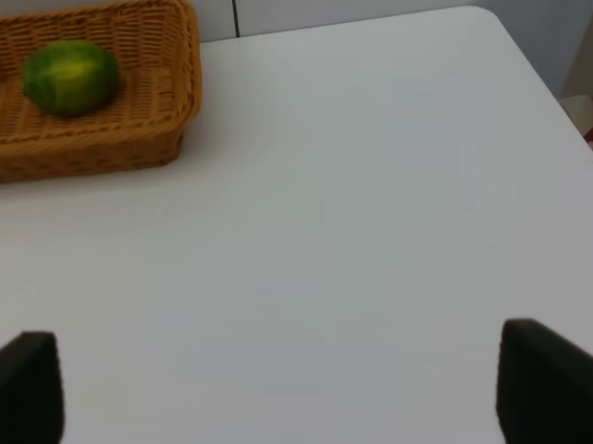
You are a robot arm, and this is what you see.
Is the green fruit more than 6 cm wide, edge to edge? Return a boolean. true
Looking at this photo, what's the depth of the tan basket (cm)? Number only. 49.6
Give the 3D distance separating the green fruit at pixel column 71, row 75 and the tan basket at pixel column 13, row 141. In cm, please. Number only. 8.4
